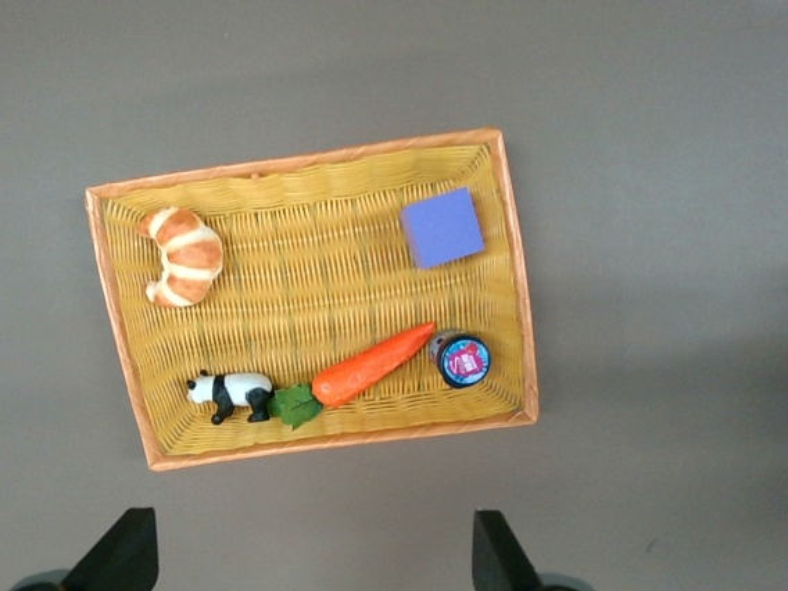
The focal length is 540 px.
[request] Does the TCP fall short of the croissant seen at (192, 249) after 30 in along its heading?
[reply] No
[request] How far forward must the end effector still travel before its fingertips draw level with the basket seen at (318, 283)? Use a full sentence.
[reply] To be level with the basket seen at (318, 283), the gripper must still advance 41.4 cm.
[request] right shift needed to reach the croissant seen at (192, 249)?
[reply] No
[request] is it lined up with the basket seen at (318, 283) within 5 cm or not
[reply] No
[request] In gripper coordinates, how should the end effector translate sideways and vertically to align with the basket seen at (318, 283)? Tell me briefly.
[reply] You'd move 2.2 cm to the left and 8.5 cm up.
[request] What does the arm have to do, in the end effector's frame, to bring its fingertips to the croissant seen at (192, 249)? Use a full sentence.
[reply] The gripper should go 14.2 cm to the left, 11.8 cm up and 36.8 cm forward.
